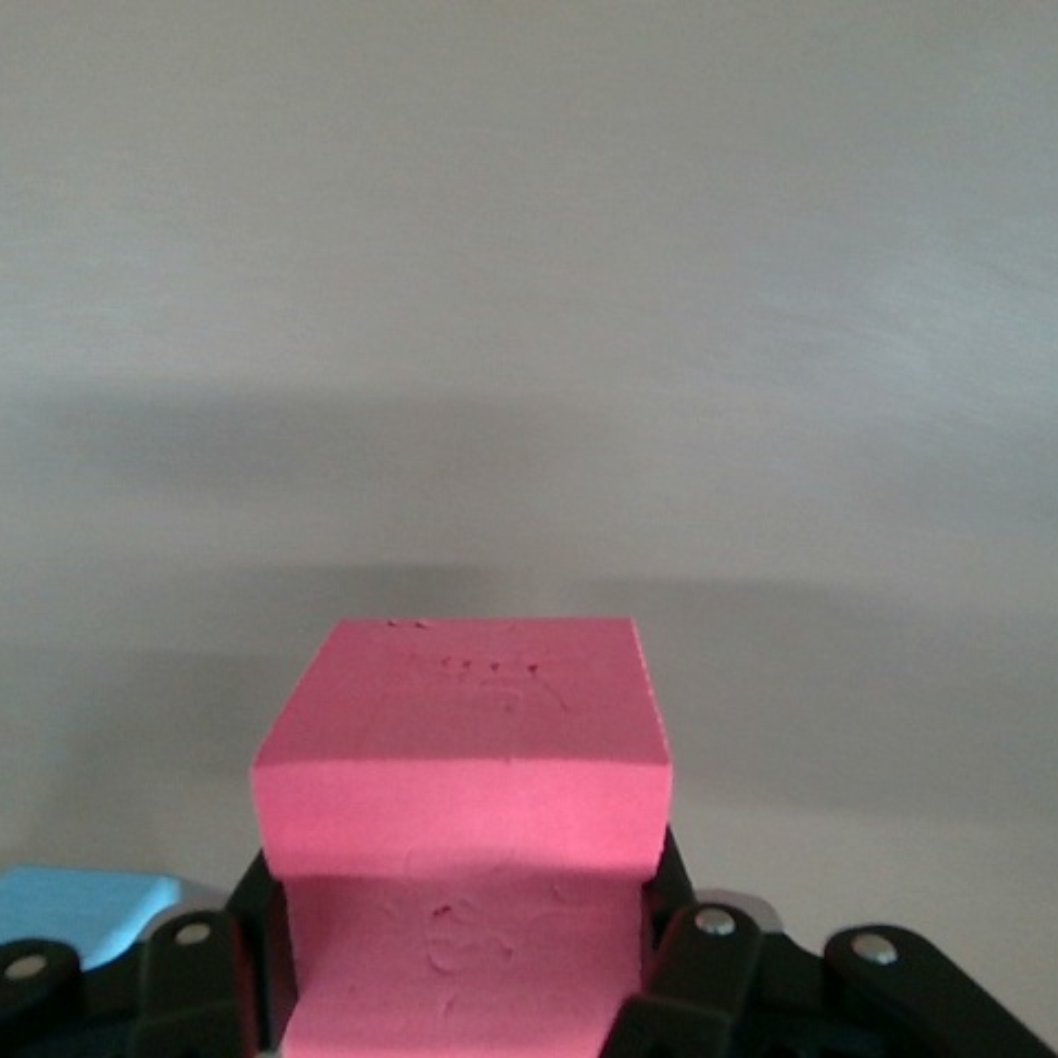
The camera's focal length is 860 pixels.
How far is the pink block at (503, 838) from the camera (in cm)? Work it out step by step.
Real size ≈ 5.9 cm
Edges: (263, 838), (662, 838)
Size in the image = 662 − 263 = 399 px
Depth = focal length × real size / size in the image = 860 × 5.9 / 399 = 12.7 cm
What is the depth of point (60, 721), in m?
0.28
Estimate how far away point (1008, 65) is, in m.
0.23
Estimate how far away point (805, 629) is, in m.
0.26
